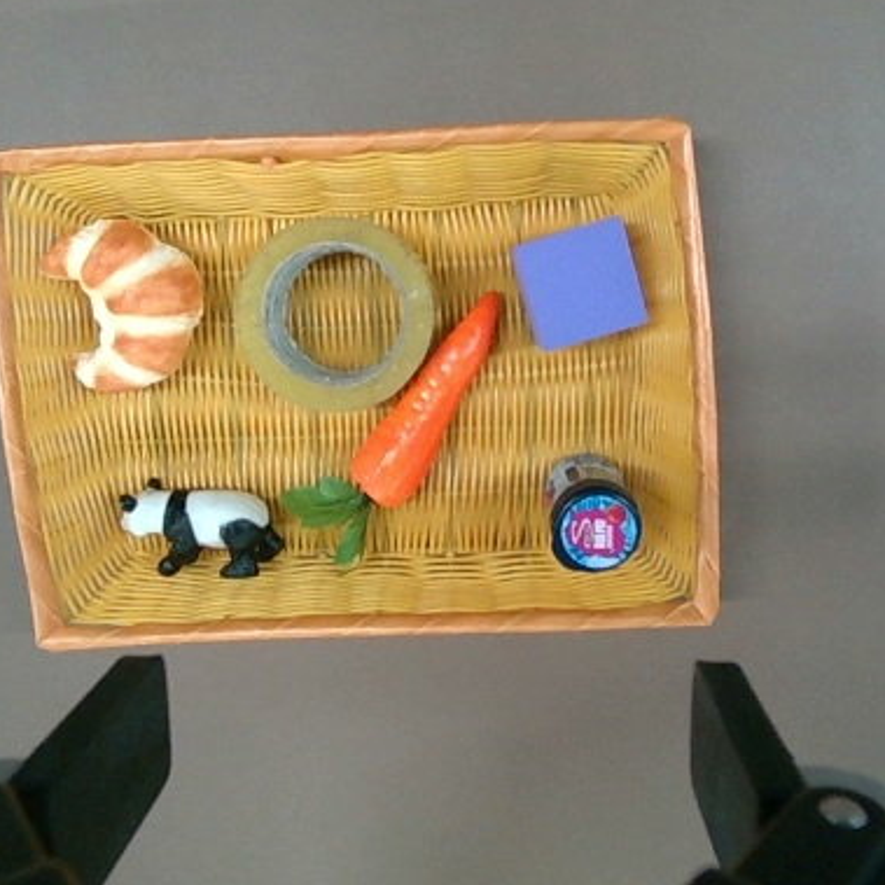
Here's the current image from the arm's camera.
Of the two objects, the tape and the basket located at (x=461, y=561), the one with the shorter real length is the tape.
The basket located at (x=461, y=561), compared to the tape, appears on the right side in the image.
